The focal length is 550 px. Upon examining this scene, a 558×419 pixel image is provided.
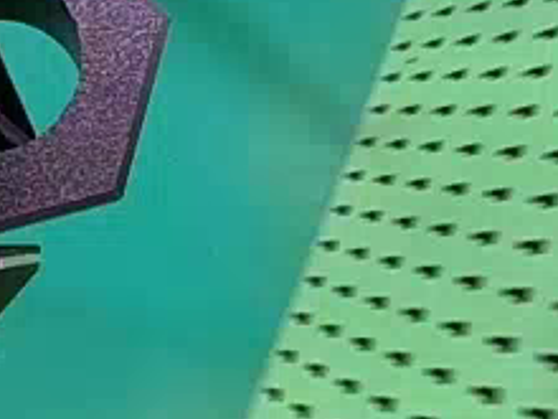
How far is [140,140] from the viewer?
1.847ft

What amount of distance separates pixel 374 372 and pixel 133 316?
270 millimetres

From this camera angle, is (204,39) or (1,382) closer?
(1,382)

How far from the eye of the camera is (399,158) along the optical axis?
2.293 feet

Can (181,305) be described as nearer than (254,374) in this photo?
Yes

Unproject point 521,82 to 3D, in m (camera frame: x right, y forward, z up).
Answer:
(0.273, 0.621, 0.144)

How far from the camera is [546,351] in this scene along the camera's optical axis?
0.505m

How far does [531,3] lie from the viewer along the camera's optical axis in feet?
2.134

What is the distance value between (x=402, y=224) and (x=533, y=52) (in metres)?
0.247

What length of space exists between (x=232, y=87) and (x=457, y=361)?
0.378m

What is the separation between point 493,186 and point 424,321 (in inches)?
6.41

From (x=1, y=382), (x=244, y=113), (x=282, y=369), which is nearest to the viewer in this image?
(x=1, y=382)

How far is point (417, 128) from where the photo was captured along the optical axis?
0.695 m

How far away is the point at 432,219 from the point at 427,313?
0.109 meters

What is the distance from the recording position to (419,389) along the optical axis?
57.1 cm

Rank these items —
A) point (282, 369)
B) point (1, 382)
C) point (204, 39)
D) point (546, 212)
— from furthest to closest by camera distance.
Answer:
1. point (282, 369)
2. point (204, 39)
3. point (546, 212)
4. point (1, 382)

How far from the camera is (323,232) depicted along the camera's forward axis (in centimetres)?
73.9

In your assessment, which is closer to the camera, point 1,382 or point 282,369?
point 1,382

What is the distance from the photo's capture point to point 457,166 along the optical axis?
63.8 cm

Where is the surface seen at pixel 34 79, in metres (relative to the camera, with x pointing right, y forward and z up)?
(-0.229, 0.500, 0.121)

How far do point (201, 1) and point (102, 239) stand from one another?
27.5 centimetres

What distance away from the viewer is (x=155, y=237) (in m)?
0.589

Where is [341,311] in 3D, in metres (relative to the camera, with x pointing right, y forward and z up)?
(0.074, 0.673, -0.123)
